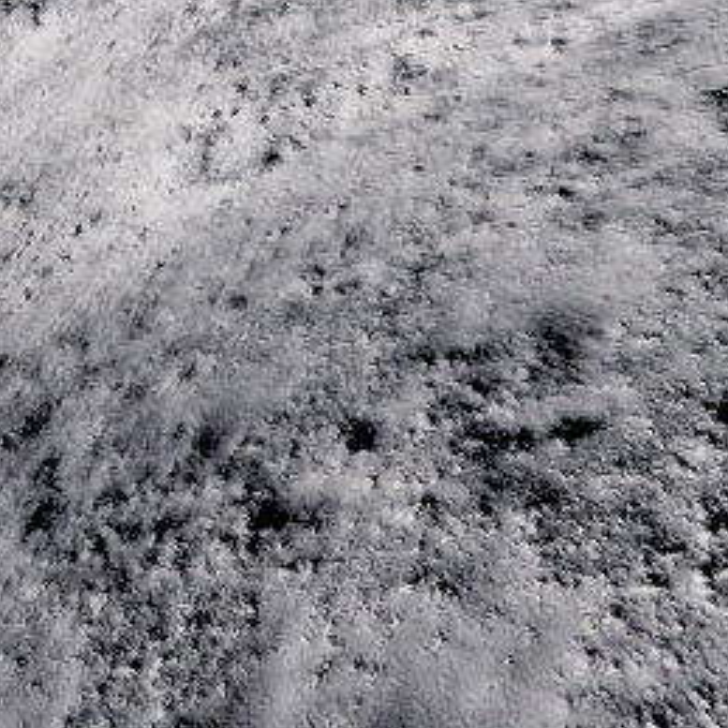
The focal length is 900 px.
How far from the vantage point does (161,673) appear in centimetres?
688

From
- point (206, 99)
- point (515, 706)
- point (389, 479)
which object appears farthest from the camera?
point (206, 99)

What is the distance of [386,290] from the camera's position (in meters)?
10.8

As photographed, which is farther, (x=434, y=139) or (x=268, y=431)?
(x=434, y=139)

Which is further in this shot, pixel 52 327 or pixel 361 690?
pixel 52 327

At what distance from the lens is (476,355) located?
8176 millimetres

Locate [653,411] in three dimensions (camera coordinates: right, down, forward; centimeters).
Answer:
(202, 33, 599)

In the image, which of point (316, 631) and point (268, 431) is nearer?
point (316, 631)

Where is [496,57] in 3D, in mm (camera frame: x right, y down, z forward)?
(2482, -5612, 16255)

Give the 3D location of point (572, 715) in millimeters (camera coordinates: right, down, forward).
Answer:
(1055, 1761, 4409)

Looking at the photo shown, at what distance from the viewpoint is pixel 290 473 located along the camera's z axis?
830cm

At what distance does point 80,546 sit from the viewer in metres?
9.41

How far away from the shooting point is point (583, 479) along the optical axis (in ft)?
19.2

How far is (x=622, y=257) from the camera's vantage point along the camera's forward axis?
816cm

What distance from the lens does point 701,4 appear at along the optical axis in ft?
41.9

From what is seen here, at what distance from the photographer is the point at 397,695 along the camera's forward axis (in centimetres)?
527

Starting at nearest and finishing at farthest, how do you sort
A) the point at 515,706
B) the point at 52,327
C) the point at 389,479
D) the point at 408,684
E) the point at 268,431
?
the point at 515,706, the point at 408,684, the point at 389,479, the point at 268,431, the point at 52,327

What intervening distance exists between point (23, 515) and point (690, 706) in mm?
8512

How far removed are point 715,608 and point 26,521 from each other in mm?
8215

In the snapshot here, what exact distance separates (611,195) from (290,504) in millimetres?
4761

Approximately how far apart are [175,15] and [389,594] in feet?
126

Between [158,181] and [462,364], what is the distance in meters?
16.1

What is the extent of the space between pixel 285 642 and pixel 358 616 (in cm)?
57
